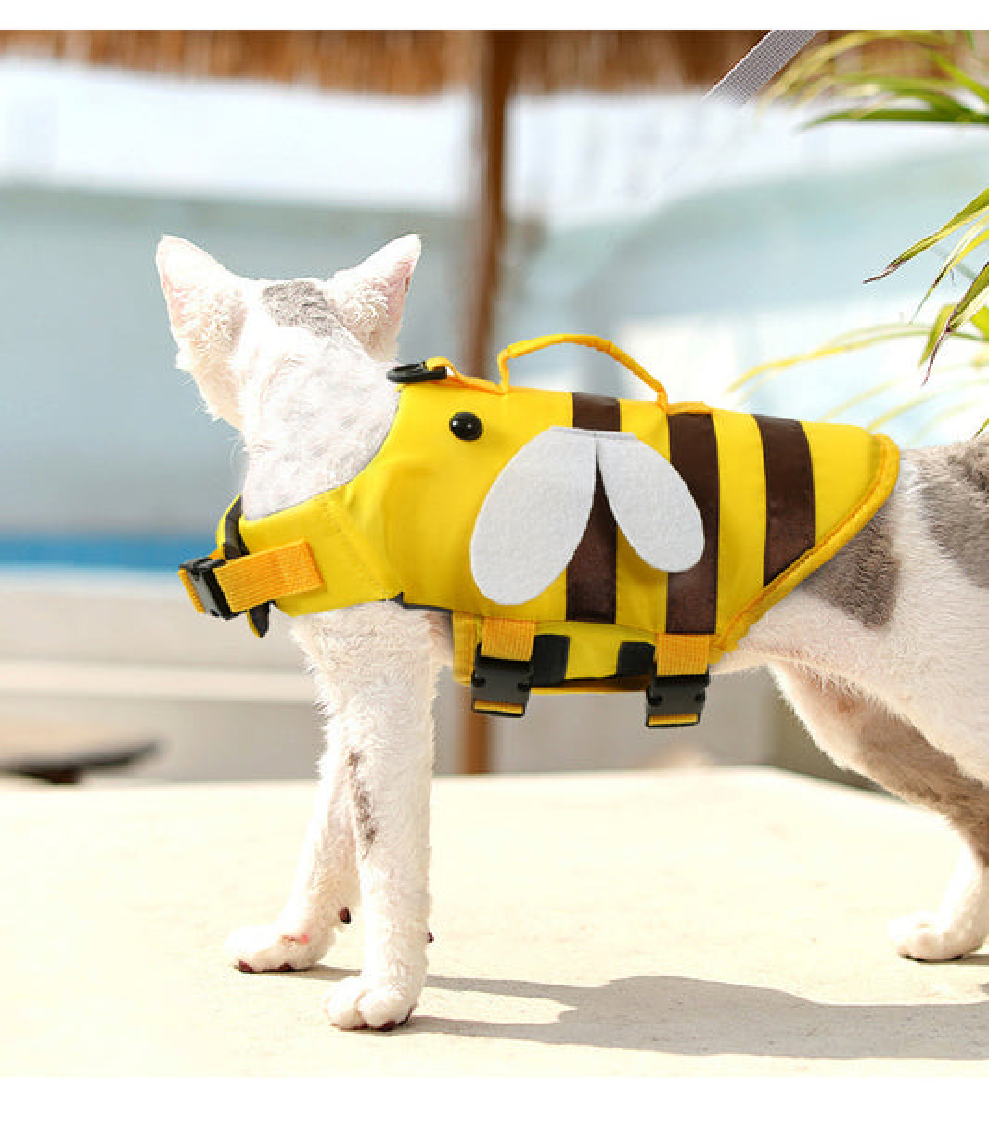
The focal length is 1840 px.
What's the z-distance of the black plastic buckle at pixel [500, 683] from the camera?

Roughly 31.0 inches from the viewpoint.

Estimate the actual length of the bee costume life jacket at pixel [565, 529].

Around 11.8 inches, longest side.

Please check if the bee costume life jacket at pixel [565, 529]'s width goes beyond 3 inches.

yes

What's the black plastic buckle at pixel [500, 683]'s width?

Something like 1.0 inches.

